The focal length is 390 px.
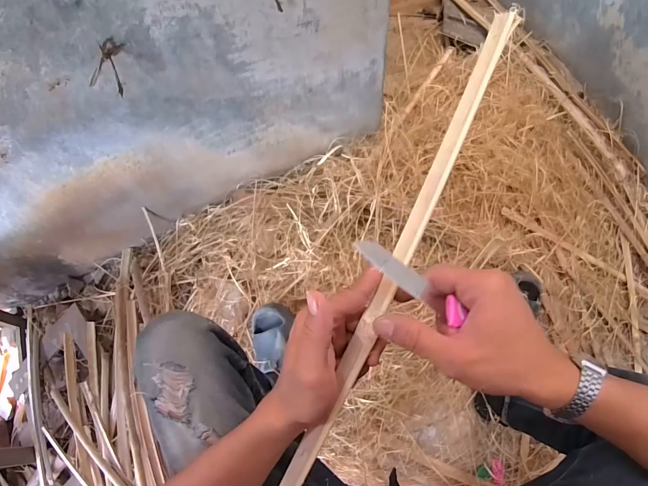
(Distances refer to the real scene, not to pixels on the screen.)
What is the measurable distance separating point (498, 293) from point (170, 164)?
68.7 centimetres

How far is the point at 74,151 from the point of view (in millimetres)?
568

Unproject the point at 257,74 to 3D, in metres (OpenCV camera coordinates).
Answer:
(-0.120, -0.281, 0.600)

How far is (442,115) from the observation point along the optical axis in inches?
32.79

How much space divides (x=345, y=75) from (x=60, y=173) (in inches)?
22.48

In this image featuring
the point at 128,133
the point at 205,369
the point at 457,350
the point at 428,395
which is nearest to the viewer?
the point at 457,350

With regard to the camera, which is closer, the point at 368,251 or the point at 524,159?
the point at 368,251

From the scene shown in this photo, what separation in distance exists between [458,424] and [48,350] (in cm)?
103.4

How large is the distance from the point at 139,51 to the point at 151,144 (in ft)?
0.715

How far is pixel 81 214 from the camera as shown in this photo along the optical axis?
72.1cm

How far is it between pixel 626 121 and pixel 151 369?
3.907 ft

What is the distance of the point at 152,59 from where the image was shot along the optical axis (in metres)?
0.482

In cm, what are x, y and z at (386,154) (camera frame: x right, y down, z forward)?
(13.4, -19.3, 81.5)

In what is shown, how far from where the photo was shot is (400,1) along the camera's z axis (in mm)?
1114

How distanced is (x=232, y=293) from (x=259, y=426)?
0.570 metres

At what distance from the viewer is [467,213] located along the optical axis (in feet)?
2.661

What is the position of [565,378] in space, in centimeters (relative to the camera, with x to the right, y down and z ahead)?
(16.5, 9.7, 21.8)

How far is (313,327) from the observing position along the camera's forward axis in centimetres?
25.8

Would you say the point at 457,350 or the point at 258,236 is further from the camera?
the point at 258,236

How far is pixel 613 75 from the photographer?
76.7 centimetres

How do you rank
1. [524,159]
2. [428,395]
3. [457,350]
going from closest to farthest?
[457,350], [428,395], [524,159]

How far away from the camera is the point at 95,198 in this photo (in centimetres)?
70.7
